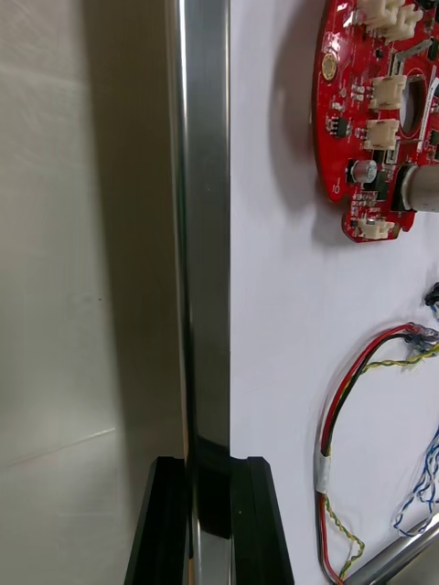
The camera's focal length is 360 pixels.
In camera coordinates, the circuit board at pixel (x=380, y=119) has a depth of 13cm.
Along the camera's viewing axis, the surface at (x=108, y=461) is 12cm out.
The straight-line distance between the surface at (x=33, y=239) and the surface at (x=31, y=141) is 2cm.
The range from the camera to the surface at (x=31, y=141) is 8cm.
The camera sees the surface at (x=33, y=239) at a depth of 9cm.
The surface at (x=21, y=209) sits 8cm from the camera.
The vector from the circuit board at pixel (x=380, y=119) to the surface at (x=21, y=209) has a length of 12cm.
